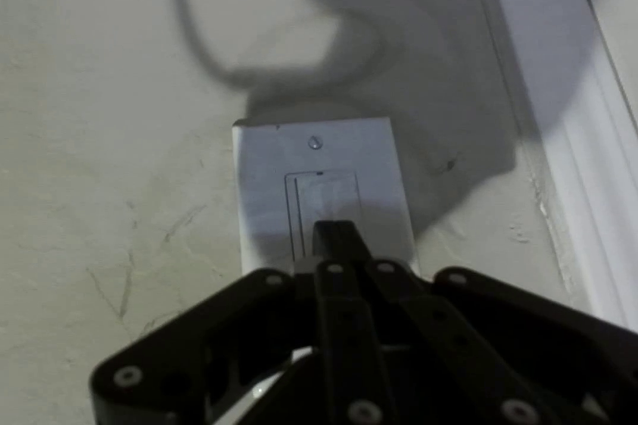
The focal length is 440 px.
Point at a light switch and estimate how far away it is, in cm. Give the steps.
Pixel: (316, 190)
Edges: (238, 198), (403, 188)
Size in pixels = √((403 − 238)² + (198 − 188)²) = 165 px
Actual size ≈ 7.9 cm
Depth = focal length × actual size ÷ size in pixels = 440 × 7.9 ÷ 165 = 21.1 cm
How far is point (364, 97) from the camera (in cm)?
22.6
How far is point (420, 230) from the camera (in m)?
0.208
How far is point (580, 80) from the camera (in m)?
0.235
